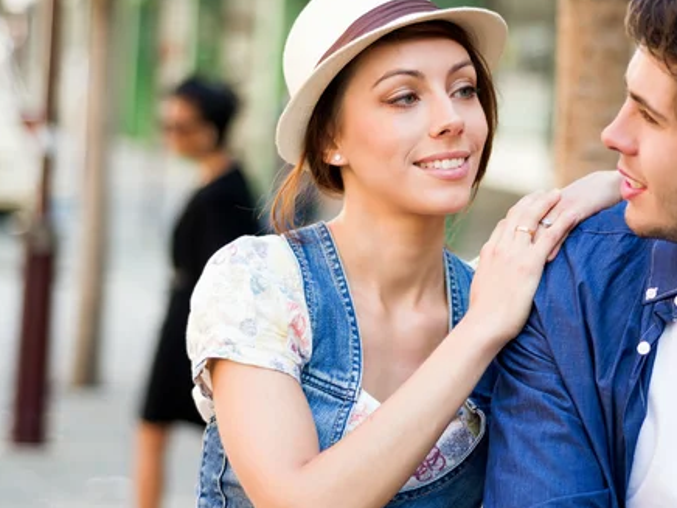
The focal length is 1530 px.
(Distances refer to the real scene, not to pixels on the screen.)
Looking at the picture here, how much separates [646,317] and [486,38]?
2.08ft

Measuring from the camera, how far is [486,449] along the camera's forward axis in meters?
2.63

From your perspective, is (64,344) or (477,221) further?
(477,221)

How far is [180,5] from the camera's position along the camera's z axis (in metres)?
27.8

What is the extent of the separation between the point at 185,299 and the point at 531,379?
12.2ft

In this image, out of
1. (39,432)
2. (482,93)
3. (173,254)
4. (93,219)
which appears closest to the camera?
(482,93)

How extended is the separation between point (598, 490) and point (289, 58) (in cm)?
97

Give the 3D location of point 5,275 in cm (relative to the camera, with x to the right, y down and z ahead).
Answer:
(-321, 21, 1482)

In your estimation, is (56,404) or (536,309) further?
(56,404)

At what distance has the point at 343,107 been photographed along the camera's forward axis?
271cm

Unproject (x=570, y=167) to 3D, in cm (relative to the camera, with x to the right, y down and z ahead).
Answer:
(62, -23, 410)

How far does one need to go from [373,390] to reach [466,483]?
0.76 ft

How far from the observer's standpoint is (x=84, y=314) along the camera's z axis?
31.4ft

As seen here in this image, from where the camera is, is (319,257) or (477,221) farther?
(477,221)

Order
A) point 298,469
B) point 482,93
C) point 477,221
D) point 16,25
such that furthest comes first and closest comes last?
point 16,25
point 477,221
point 482,93
point 298,469

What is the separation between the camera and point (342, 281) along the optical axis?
2604 mm

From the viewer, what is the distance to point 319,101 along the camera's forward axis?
2.77 m

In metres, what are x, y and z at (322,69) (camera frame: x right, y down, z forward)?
(-0.03, -0.32, 2.63)

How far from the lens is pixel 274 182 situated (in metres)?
3.18

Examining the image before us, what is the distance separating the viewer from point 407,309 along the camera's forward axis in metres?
2.69

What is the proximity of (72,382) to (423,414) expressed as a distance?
7.56 m

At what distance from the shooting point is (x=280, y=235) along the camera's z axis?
2.66 m

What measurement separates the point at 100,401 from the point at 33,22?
74.1ft
